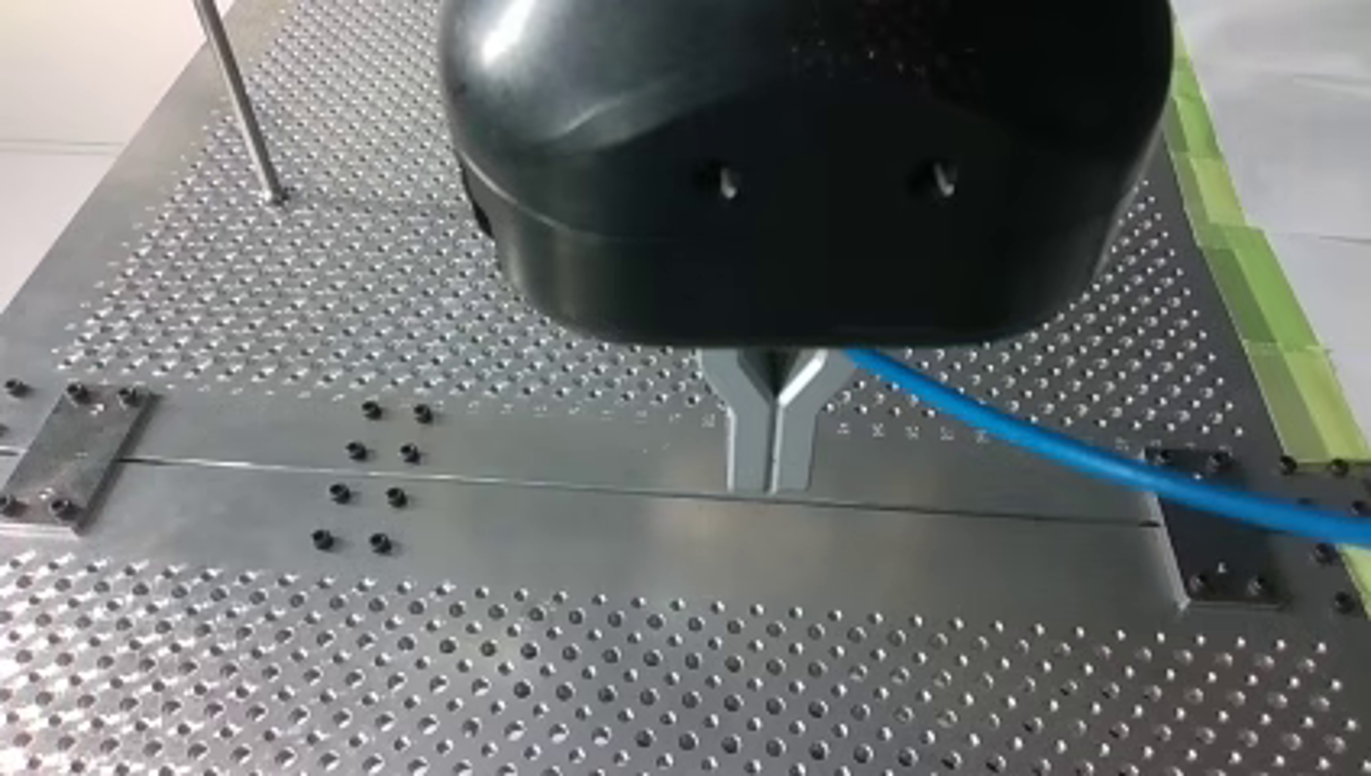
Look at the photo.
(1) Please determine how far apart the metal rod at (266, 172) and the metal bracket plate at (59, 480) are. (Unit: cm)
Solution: approx. 25.8 cm
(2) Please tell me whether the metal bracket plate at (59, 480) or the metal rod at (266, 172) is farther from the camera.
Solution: the metal rod
